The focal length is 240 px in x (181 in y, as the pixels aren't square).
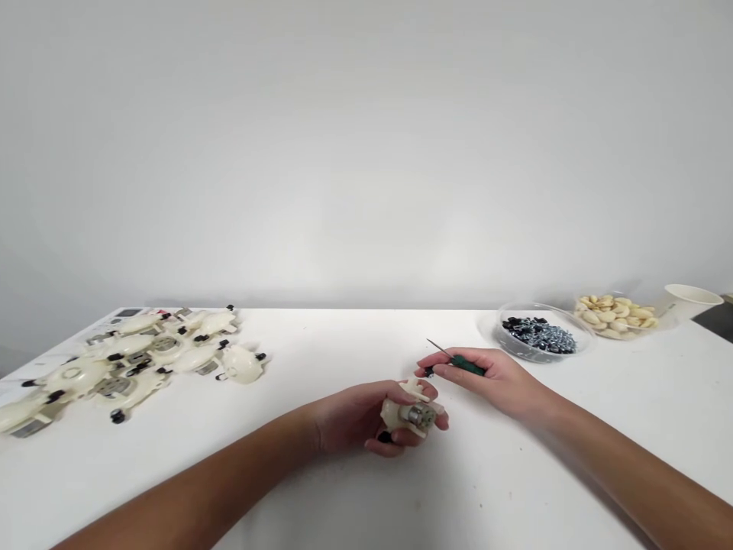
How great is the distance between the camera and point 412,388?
0.281 metres

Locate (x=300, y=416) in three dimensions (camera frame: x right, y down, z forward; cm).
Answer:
(-7.1, 20.3, 26.4)

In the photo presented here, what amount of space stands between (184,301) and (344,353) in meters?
0.502

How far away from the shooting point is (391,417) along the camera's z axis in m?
0.257

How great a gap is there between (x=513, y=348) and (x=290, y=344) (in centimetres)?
37.7

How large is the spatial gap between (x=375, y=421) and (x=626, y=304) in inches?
20.15

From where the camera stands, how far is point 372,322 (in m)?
0.471

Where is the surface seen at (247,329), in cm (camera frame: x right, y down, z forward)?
(-23.2, 14.2, 48.0)

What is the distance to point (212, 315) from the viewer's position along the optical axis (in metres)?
0.471

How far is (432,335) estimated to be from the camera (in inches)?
17.23

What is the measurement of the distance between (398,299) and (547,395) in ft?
1.220

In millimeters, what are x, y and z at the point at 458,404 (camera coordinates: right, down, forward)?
(126, 236, 327)

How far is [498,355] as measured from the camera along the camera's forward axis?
0.275 m

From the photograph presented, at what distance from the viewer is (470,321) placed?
1.543ft

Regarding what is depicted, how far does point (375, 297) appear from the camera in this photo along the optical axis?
1.922 ft

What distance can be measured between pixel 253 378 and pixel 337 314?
0.200m

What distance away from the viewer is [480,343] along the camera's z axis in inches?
16.47
